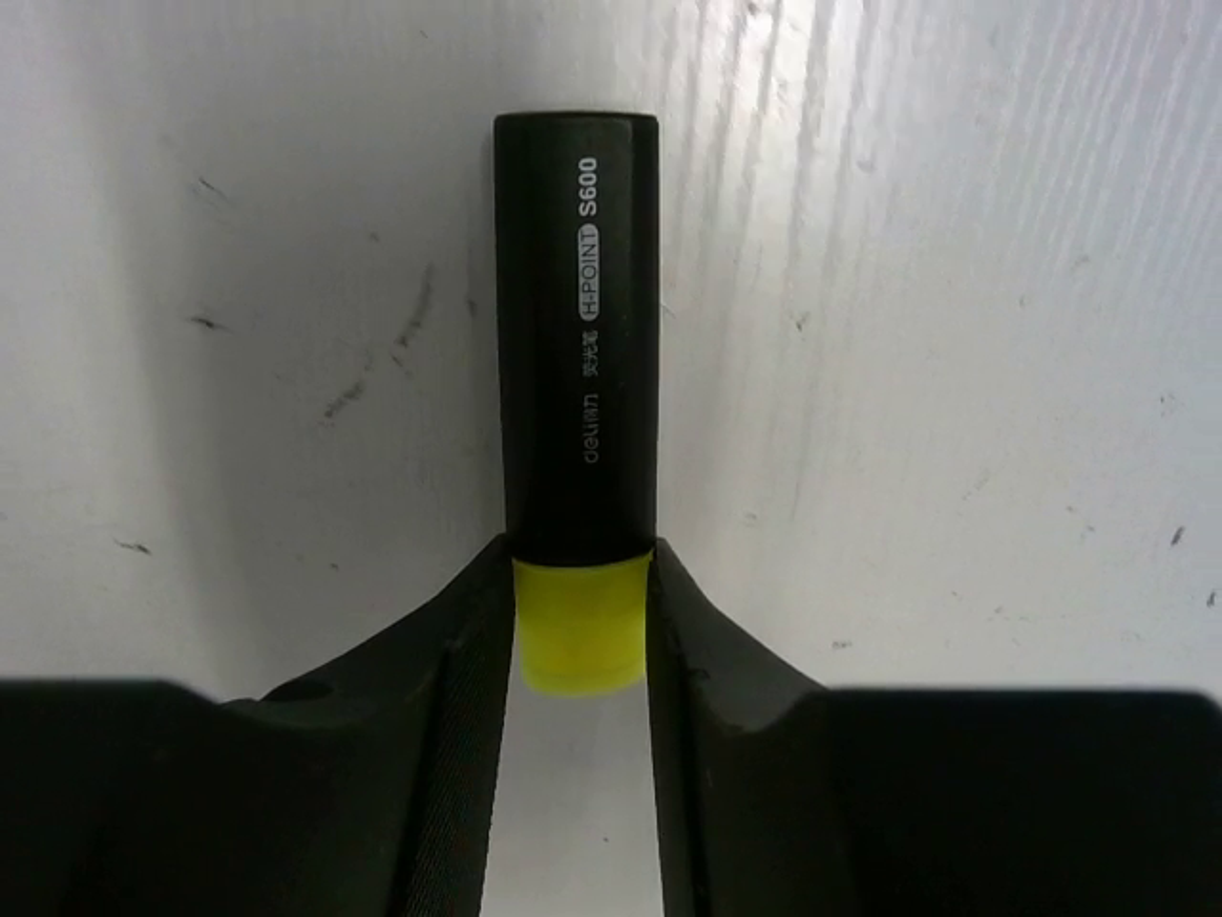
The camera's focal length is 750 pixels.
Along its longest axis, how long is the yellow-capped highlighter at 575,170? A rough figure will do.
10 centimetres

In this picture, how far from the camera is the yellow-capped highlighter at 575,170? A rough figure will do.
11 centimetres

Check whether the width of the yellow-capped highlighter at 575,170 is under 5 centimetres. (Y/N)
Y

